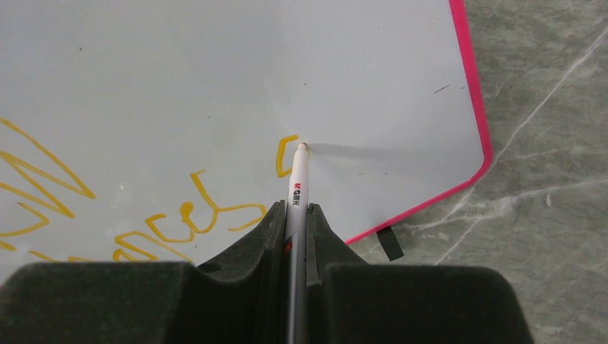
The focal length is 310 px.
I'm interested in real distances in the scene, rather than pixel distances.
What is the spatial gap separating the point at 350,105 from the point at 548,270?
21.4 cm

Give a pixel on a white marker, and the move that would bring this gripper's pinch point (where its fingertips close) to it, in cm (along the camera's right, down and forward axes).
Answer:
(297, 180), offset (0.0, -1.4, 0.0)

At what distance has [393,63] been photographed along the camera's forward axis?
0.17 meters

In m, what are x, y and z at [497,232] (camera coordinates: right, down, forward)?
(0.155, 0.051, 0.255)

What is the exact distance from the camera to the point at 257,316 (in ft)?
0.18

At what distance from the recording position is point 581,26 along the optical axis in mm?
240

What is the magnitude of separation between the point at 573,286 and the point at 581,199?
6.8 centimetres

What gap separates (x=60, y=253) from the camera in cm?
21.6

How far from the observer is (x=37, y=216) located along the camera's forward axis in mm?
190

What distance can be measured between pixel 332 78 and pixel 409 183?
11.1cm

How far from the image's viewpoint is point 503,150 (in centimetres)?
25.4

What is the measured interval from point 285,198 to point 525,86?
0.703ft

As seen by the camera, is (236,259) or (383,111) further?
(383,111)

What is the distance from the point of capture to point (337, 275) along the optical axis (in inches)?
1.30

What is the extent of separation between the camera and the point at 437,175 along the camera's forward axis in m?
0.23

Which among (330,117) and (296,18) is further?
(330,117)

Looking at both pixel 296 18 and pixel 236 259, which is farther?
pixel 296 18

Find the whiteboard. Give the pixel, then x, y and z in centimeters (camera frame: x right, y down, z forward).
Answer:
(215, 64), at (-4.6, -5.2, 15.2)

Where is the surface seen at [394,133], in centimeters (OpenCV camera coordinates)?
(5.5, -2.4, 20.1)
